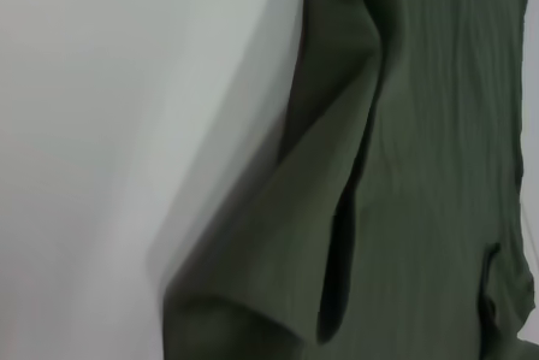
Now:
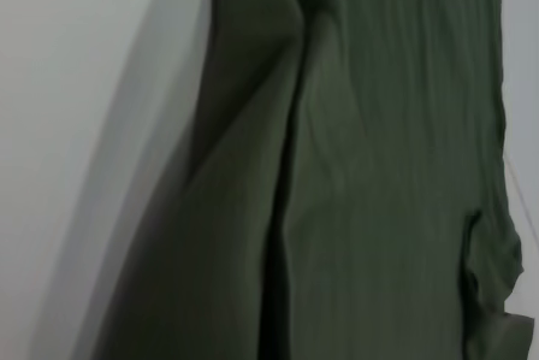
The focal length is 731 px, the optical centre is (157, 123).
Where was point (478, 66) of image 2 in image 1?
[500, 113]
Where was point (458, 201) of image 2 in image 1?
[481, 232]
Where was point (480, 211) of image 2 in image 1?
[498, 245]
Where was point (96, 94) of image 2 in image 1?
[228, 77]
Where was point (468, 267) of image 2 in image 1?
[486, 293]
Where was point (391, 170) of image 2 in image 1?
[428, 188]
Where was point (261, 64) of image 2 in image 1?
[343, 71]
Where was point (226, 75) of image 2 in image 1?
[314, 78]
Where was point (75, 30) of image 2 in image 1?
[218, 26]
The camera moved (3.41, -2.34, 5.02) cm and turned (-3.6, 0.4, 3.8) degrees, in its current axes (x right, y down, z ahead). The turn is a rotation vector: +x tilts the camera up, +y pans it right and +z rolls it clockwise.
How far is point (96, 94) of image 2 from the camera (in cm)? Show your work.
Match in image 1: (228, 77)
Lens distortion: small
Corrected for the turn = (228, 77) rotated by (3.6, -0.4, -3.8) degrees = (219, 26)
Parallax in x = 219 − 96 = 123 px
Pixels from centre = 219 − 157 = 62 px
Depth = (focal length × move right − pixels from centre × move ahead) / parallax = (731 × 3.41 − 62 × 5.02) / 123 = (2492.71 − 311.24) / 123 = 2181.47 / 123 = 17.7 cm
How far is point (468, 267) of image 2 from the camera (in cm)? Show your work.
Match in image 1: (486, 293)
Lens distortion: small
Corrected for the turn = (486, 293) rotated by (3.6, -0.4, -3.8) degrees = (485, 223)
Parallax in y = 223 − 267 = -44 px
Pixels from centre = 223 − 123 = 100 px
Depth = (focal length × move down − pixels from centre × move ahead) / parallax = (731 × (-2.34) − 100 × 5.02) / (-44) = (-1710.54 − 502) / (-44) = -2212.54 / (-44) = 50.3 cm
